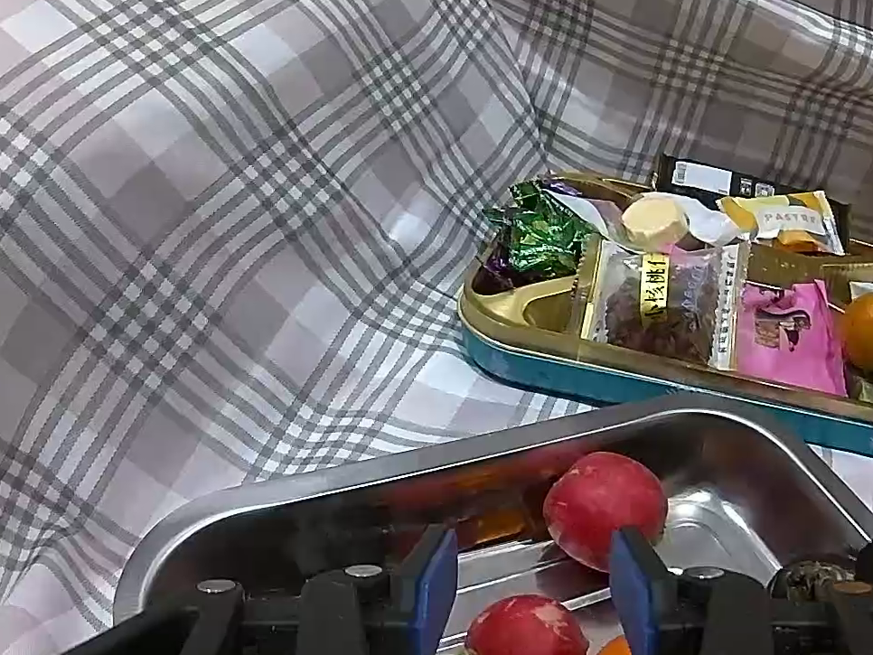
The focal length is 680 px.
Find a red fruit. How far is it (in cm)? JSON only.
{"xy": [604, 505], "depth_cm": 21.8}
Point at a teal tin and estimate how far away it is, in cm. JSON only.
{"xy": [862, 432], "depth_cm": 28.2}
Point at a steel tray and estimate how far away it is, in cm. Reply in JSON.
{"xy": [314, 500], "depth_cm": 21.3}
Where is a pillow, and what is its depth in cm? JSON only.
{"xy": [107, 94], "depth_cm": 20.8}
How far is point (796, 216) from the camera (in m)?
0.397
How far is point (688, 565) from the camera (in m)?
0.242
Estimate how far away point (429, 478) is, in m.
0.228
